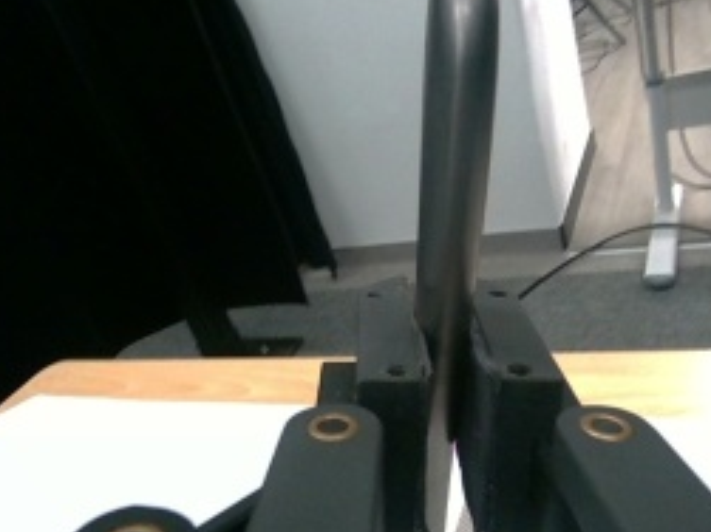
1. What depth would a depth sensor at the camera report for the spot at pixel x=58, y=222? No need to be exact. Reply in plain English.
I'd say 150 centimetres.
2. What is the depth value of the knife at x=457, y=125? No need to be exact. Reply in plain English.
That's 8 centimetres.
3. What's the camera's distance to the spot at pixel x=324, y=227? No need to be exact. Reply in plain English.
The camera is 208 centimetres from the spot at pixel x=324, y=227.
4. Which is further off, the spot at pixel x=72, y=425 or the spot at pixel x=488, y=519? Reply in plain English.
The more distant is the spot at pixel x=72, y=425.
5. What's the z-distance of the spot at pixel x=635, y=165 from the camera? No need to be exact. Reply in plain English.
I'd say 207 centimetres.
